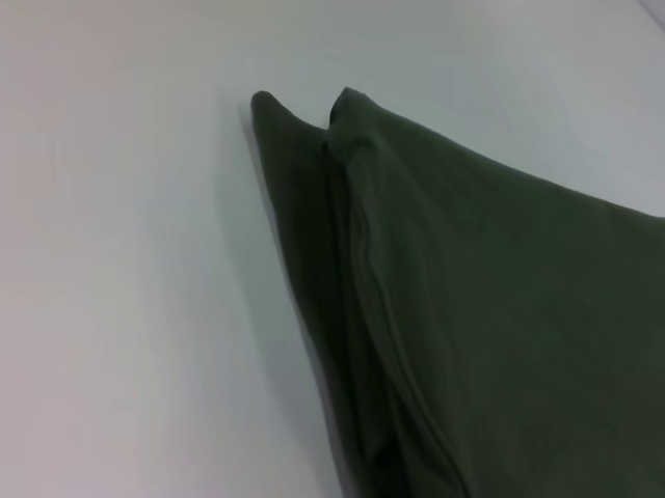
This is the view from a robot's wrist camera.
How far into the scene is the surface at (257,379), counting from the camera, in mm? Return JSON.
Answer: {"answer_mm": 208}
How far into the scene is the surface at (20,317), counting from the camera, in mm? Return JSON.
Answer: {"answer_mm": 180}
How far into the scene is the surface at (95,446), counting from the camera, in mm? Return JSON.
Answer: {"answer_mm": 169}
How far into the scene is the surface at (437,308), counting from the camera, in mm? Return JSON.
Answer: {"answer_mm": 264}
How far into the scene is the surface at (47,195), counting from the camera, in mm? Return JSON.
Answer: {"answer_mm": 210}
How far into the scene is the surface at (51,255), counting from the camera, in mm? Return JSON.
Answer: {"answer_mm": 197}
